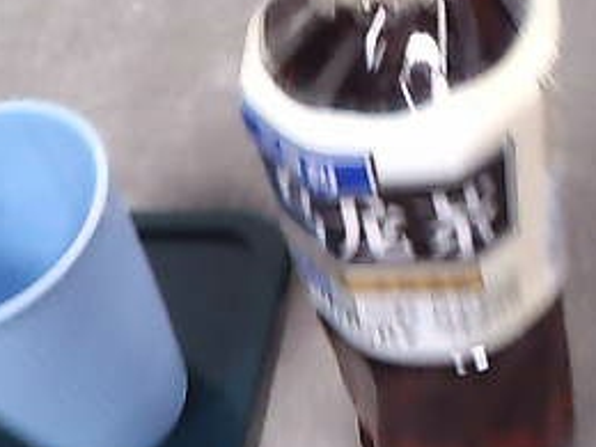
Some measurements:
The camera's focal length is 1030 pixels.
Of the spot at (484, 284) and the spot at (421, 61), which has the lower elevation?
the spot at (484, 284)

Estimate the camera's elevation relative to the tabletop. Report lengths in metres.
0.303 m

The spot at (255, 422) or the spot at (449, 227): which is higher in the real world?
the spot at (449, 227)

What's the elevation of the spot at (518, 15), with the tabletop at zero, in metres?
0.173 m

